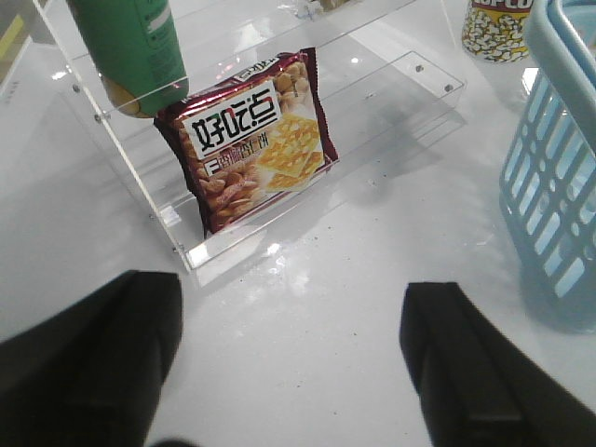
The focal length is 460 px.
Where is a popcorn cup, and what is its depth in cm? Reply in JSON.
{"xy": [494, 28], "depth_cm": 53.4}
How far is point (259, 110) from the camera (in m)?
0.367
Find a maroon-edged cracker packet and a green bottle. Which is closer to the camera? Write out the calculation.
Maroon-edged cracker packet: at (256, 140), depth ≈ 37.6 cm
Green bottle: at (131, 51), depth ≈ 32.4 cm
Comparison: 32.4 < 37.6
Answer: green bottle
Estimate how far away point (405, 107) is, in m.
0.523
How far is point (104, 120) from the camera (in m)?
0.331
